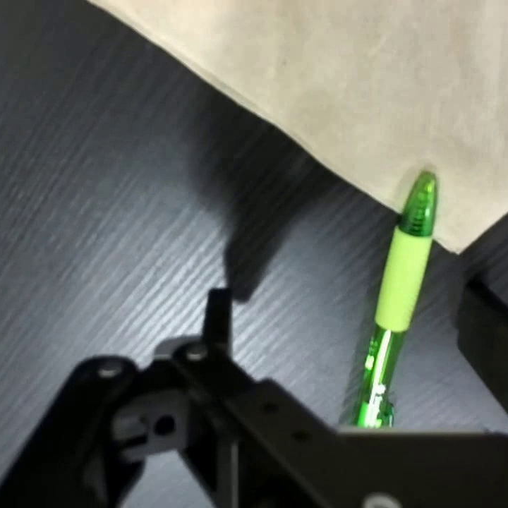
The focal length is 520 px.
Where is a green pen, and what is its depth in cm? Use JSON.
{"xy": [412, 237], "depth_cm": 15.2}
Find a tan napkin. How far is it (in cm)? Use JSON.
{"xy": [468, 85], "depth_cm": 13.9}
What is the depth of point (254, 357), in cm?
18.8
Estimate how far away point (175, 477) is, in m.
0.222
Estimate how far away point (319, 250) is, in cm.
16.6
